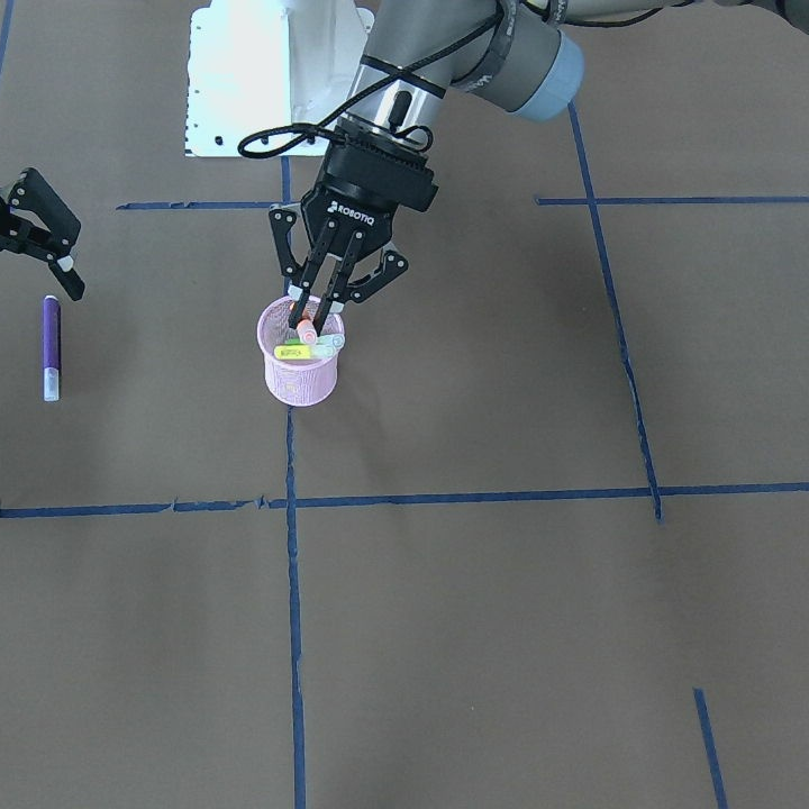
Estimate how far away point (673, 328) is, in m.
0.946
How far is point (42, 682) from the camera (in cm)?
75.2
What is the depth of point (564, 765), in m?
0.740
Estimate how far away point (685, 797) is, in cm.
72.6
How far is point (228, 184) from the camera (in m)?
1.008
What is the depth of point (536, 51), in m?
0.642
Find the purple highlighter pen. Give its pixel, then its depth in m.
(52, 333), 0.895 m
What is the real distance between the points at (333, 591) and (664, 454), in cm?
40.7
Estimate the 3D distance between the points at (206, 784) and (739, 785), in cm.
50.5
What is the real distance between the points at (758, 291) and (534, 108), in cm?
46.9
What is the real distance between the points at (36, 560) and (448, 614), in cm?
42.8
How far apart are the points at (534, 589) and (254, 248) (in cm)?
52.0
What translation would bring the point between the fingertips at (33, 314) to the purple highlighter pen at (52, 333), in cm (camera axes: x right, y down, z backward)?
-7.8, -0.9, -24.9
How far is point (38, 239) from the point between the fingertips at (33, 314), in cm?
6.7
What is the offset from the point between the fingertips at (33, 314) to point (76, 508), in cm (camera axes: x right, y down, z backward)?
-2.3, 18.4, -17.3
